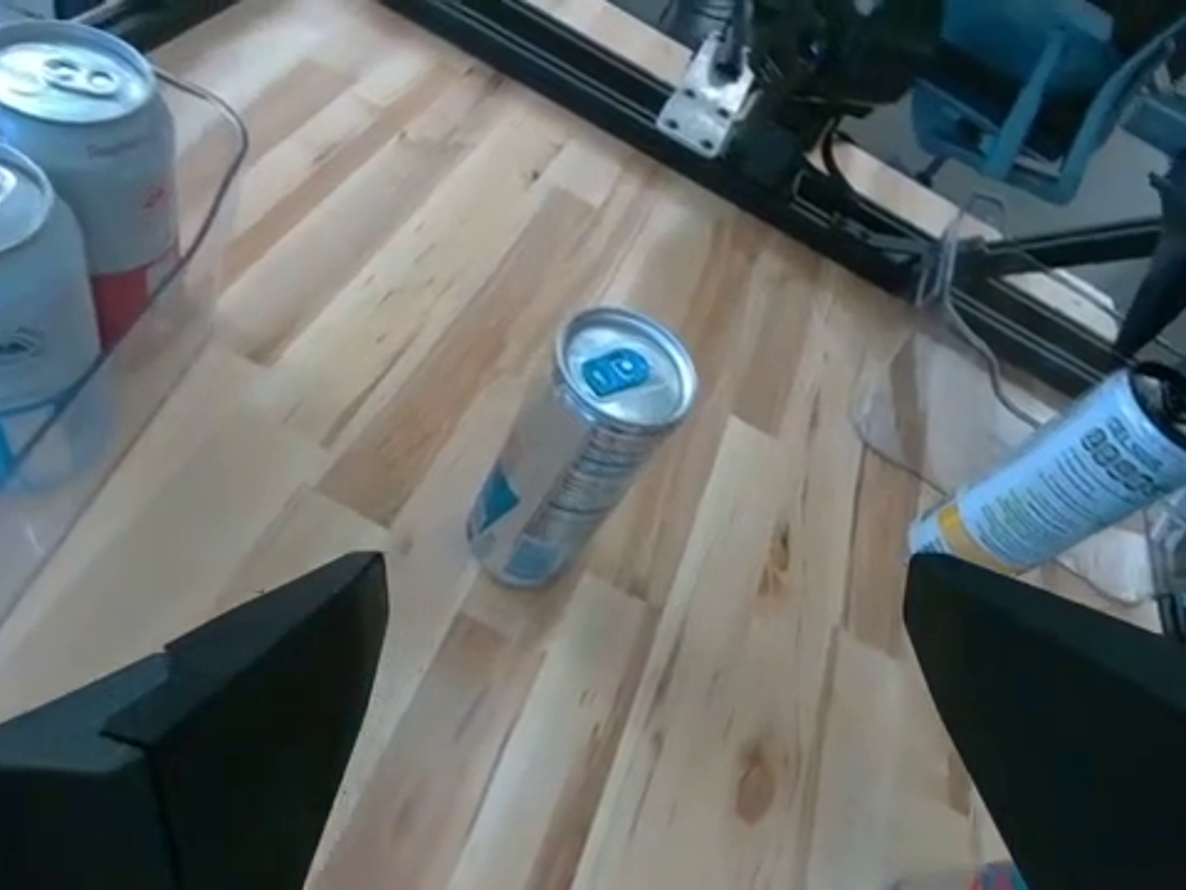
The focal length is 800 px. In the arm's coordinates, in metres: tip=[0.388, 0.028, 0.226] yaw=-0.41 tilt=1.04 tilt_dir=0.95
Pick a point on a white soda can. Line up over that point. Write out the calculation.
White soda can: pixel (1137, 441)
Where the gripper would land: (399, 882)
Offset right in the picture ≈ 0.280 m
Offset up in the picture ≈ 0.166 m
Picture right, in the arm's axes = (cos(yaw), sin(yaw)) = (cos(-0.41), sin(-0.41)) = (0.917, -0.399)
Picture up, in the arm's axes = (-sin(yaw), cos(yaw)) = (0.399, 0.917)
Move = offset right × picture right + offset up × picture up = 0.280 × (0.917, -0.399) + 0.166 × (0.399, 0.917) = (0.323, 0.041) m
Target = tip + move = (0.388, 0.028) + (0.323, 0.041) = (0.711, 0.069) m
Length of the move = √(0.323² + 0.041²) = 0.326 m
Lined up already (within 0.02 m)? 0.326 ≥ 0.02, so no
